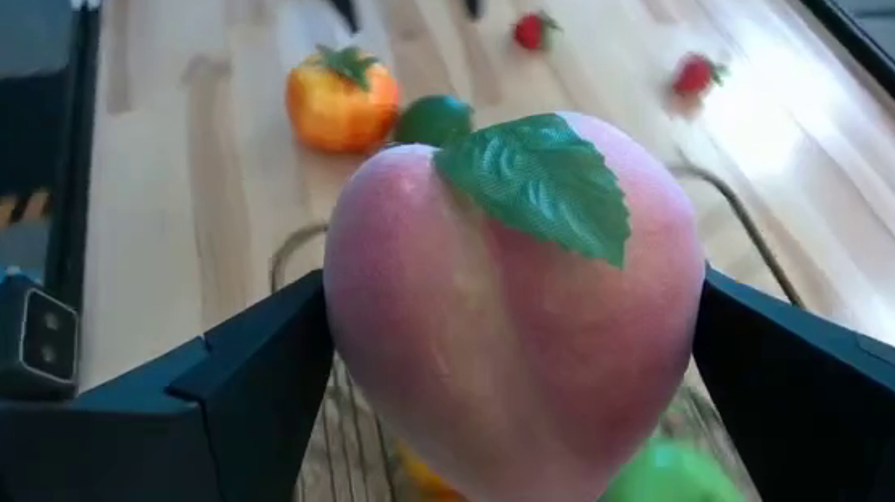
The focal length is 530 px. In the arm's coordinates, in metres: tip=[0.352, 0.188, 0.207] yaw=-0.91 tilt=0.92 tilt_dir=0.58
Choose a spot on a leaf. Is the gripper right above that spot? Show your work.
Leaf: at (544, 179)
Going straight down, the gripper lands at: (525, 297)
Error right in the picture ≈ -0.002 m
Error up in the picture ≈ 0.007 m
Picture right, in the arm's axes = (cos(yaw), sin(yaw)) = (cos(-0.91), sin(-0.91)) = (0.614, -0.790)
Picture up, in the arm's axes = (-sin(yaw), cos(yaw)) = (0.790, 0.614)
Move = error right × picture right + error up × picture up = -0.002 × (0.614, -0.790) + 0.007 × (0.790, 0.614) = (0.004, 0.006) m
Target = tip + move = (0.352, 0.188) + (0.004, 0.006) = (0.356, 0.194) m
Length of the move = √(0.004² + 0.006²) = 0.007 m
Lined up (within 0.02 m)? 0.007 < 0.02, so yes
